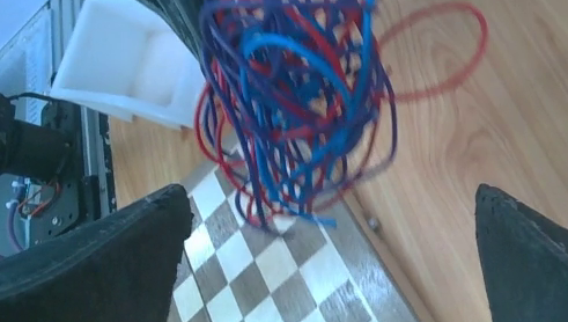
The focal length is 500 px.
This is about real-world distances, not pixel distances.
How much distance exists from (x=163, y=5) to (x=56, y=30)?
68.3 cm

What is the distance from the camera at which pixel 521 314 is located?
0.333ft

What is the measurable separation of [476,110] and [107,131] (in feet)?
1.463

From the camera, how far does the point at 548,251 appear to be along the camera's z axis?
87 mm

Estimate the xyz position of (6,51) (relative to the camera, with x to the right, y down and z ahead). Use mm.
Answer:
(-448, -179, 857)

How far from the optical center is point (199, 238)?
428mm

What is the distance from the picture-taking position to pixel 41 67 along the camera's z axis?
75.8 cm

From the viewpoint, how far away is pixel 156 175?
1.735 ft

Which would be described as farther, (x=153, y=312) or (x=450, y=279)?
(x=450, y=279)

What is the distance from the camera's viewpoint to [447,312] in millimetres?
305

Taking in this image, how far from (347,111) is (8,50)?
0.869 metres

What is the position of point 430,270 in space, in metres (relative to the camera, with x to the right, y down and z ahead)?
(0.096, 0.071, 0.318)

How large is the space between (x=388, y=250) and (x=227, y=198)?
0.145 m

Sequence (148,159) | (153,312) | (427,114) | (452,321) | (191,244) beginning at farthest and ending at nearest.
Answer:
(148,159), (191,244), (427,114), (452,321), (153,312)

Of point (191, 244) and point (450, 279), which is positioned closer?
point (450, 279)

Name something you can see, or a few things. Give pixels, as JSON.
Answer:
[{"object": "cables", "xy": [293, 86]}]

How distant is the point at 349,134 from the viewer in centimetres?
14.3

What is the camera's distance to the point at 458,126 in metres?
0.329
